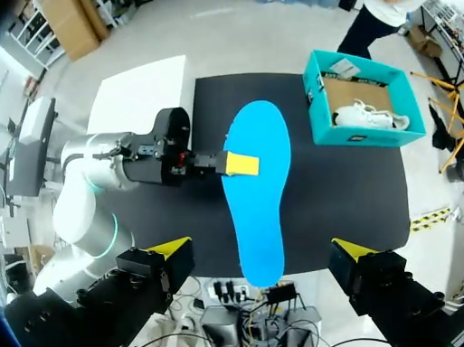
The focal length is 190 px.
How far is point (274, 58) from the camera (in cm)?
155.6
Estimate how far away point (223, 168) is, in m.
0.22
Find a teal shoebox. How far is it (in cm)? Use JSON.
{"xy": [336, 78], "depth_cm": 64.8}
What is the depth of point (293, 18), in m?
1.69
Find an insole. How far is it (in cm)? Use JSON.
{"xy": [258, 135], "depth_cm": 24.8}
